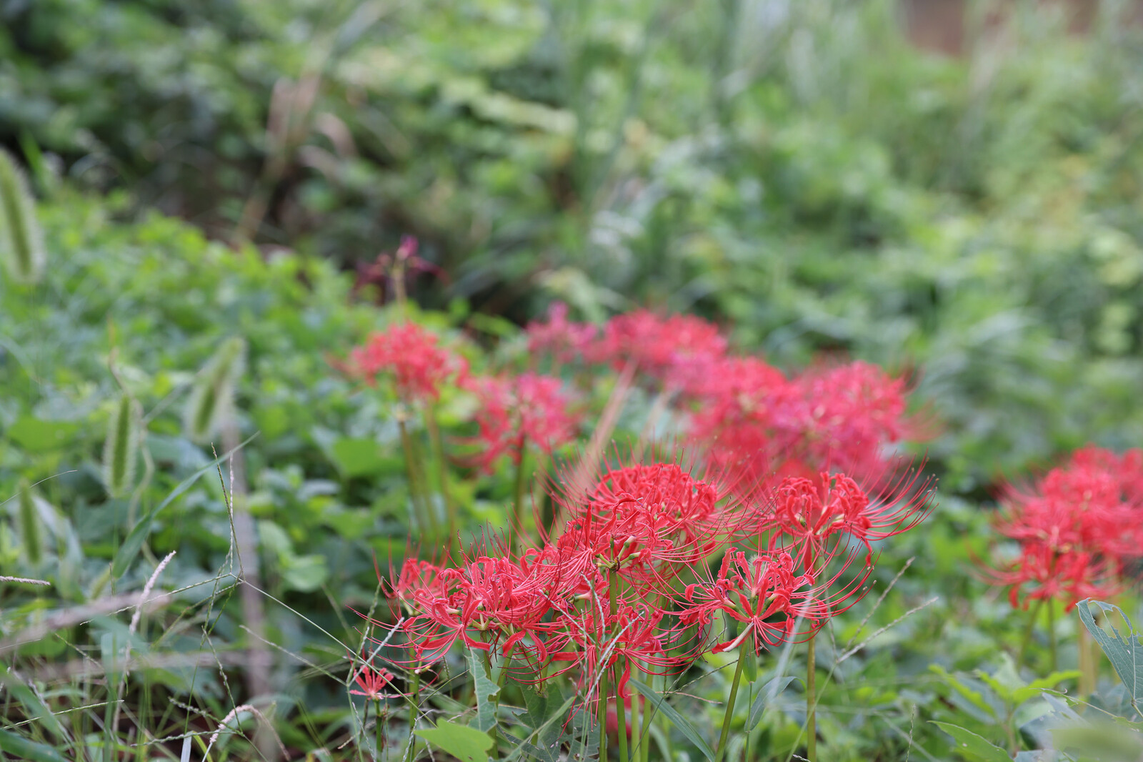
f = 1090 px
Now find how far the red spider lily cluster near (670, 516) is from the green leaf near (146, 521). Tell me briefly. I get 12.2 inches.
Compute the depth of the red spider lily cluster near (670, 516) in camera coordinates. Tell me briefly. The red spider lily cluster near (670, 516) sits about 23.4 inches away.
I need the actual distance from the green flower stem near (441, 472) to pixel (36, 459), not the on-screen one. Tell me briefly. I'd say 14.6 inches.
What's the camera's distance to the green leaf near (146, 521)? Tell me briefly. Looks like 25.3 inches.
Which of the green flower stem near (441, 472) and pixel (637, 630) is at the greater distance from the camera? Tell me briefly. The green flower stem near (441, 472).
At what distance from the camera does the out-of-focus red flower near (798, 418) appear? Tell me briefly. 32.6 inches or so.
Compare pixel (36, 459) with pixel (1071, 565): which one is closer to the camera? Tell me briefly. Pixel (1071, 565), by the look of it.
